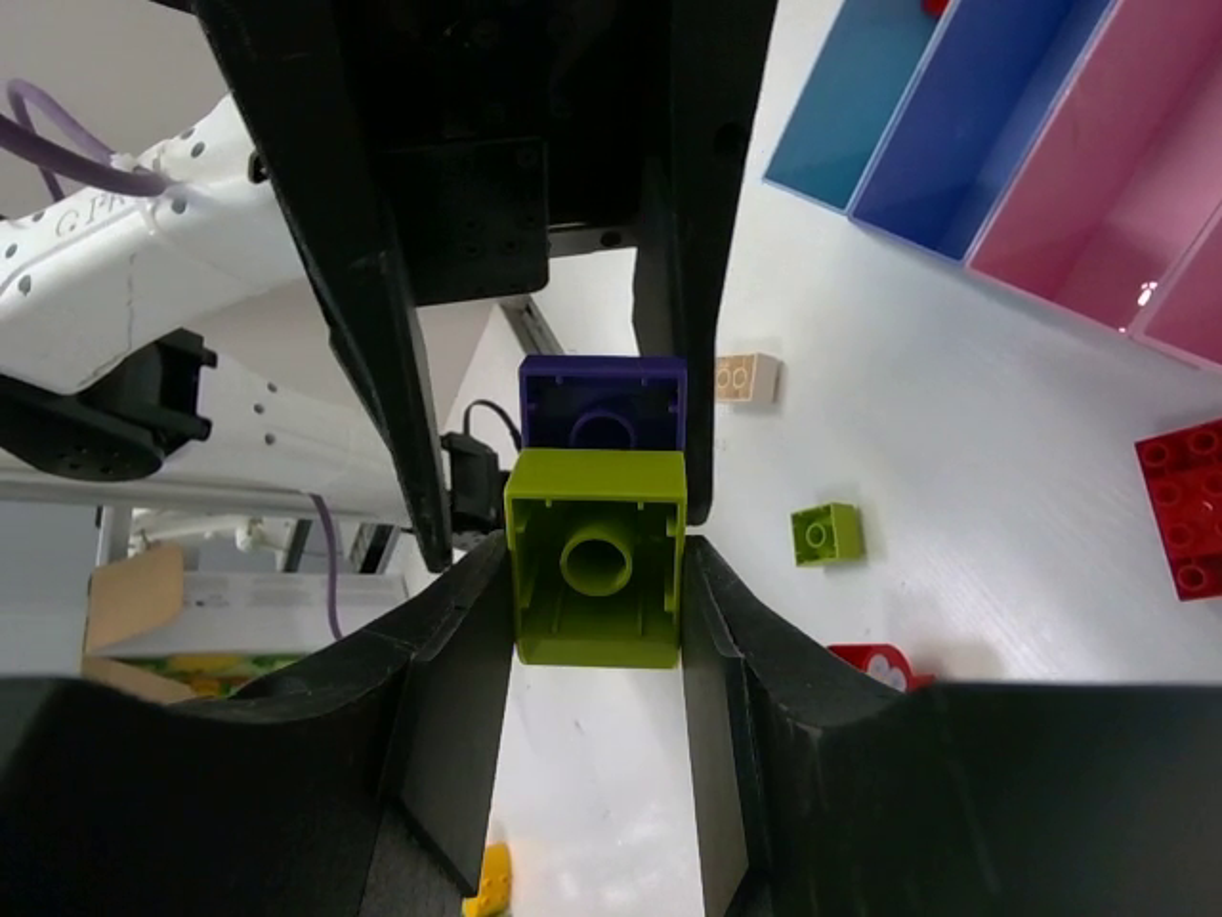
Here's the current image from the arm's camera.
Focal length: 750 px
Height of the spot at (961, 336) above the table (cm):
0.0
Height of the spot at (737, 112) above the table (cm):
25.8
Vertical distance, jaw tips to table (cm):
26.9
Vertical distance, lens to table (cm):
35.1
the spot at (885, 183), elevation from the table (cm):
6.1
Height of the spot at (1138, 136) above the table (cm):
1.6
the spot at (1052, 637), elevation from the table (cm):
0.0
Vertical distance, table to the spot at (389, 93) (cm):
31.4
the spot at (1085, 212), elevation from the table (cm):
2.0
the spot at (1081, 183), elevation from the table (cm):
3.4
